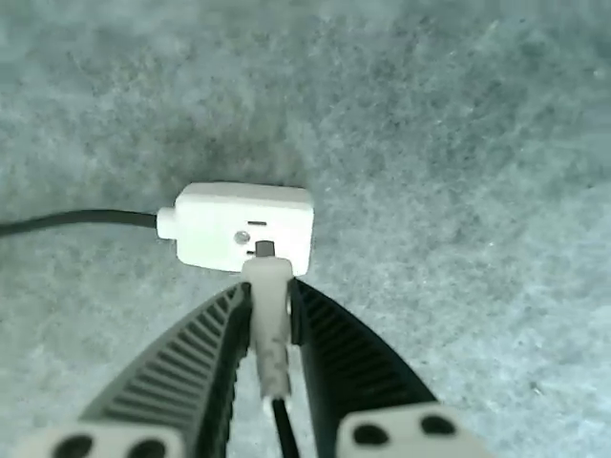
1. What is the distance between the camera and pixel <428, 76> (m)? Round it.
Looks like 0.14 meters.
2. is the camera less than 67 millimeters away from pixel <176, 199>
no
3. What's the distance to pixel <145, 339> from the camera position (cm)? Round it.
Looks like 17 centimeters.
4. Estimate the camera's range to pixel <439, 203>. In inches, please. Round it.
It's roughly 6 inches from the lens.
